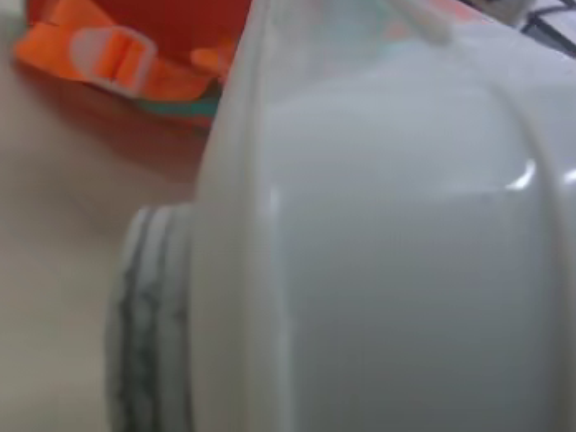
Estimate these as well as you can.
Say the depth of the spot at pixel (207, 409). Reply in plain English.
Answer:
Around 52 mm.
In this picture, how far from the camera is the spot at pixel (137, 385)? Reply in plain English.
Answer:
Approximately 52 mm.
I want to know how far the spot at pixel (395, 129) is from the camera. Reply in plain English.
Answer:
The camera is 63 mm from the spot at pixel (395, 129).
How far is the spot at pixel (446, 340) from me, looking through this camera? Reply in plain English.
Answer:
It's about 52 mm away.
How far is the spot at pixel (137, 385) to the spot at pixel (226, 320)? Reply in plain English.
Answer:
About 9 mm apart.
